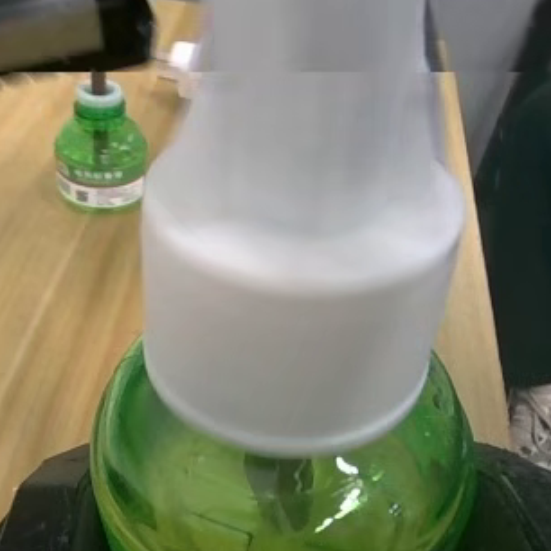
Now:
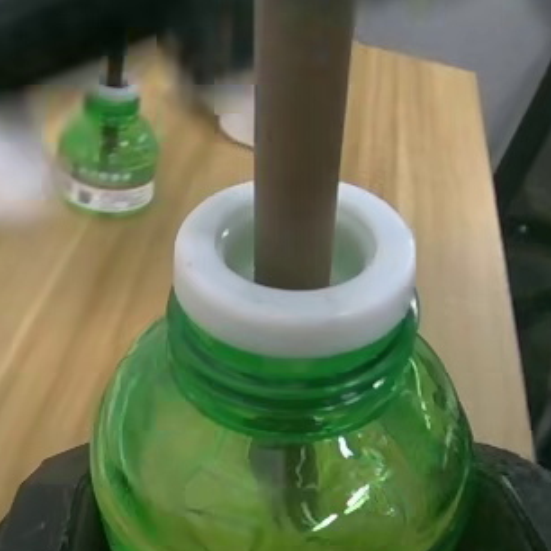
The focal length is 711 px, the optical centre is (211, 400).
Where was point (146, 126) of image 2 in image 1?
[133, 127]
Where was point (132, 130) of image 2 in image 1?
[120, 131]
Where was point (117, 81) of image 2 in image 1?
[102, 89]
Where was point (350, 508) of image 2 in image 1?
moved
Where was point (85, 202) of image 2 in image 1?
[83, 200]
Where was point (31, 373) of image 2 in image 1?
[45, 358]
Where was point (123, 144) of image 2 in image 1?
[113, 145]
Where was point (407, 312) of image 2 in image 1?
moved
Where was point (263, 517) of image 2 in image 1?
moved
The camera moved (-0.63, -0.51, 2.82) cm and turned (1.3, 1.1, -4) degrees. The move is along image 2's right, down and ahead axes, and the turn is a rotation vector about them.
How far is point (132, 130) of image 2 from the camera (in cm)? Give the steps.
Same point in image 1: (120, 131)
Lens distortion: small
With the camera's turn undone = (120, 131) rotated by (-1.3, -1.1, 4) degrees = (125, 143)
Disparity in y = 143 - 130 = 13 px
Pixels from centre = 143 - 400 = -257 px
Depth = (focal length · move down - pixels from centre · move ahead) / disparity = (711 · (-0.51) - (-257) · 2.82) / 13 = (-362.61 - (-724.74)) / 13 = 362.13 / 13 = 27.9 cm
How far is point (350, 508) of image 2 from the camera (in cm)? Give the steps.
Same point in image 1: it moved, so can't triangulate
Depth by eye ≈ 7.0 cm
